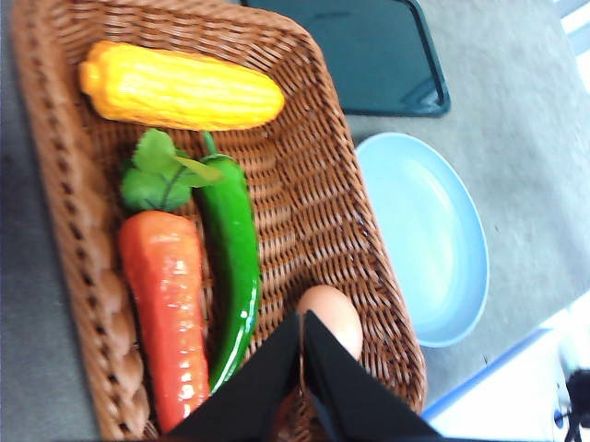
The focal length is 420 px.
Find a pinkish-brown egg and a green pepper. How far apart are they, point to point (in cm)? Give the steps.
Pinkish-brown egg: at (334, 314), depth ~ 27.9 cm
Green pepper: at (232, 262), depth ~ 25.6 cm
Offset across the image ~ 7.3 cm
Depth offset = 27.9 - 25.6 = 2.3 cm
Total distance = sqrt(offset across the image**2 + depth offset**2) = sqrt(7.3**2 + 2.3**2) = 7.7 cm
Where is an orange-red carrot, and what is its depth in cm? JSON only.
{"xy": [167, 305], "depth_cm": 22.1}
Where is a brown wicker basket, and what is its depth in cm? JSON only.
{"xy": [313, 197], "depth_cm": 31.7}
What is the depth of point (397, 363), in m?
0.293
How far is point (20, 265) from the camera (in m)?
0.226
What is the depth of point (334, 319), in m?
0.277
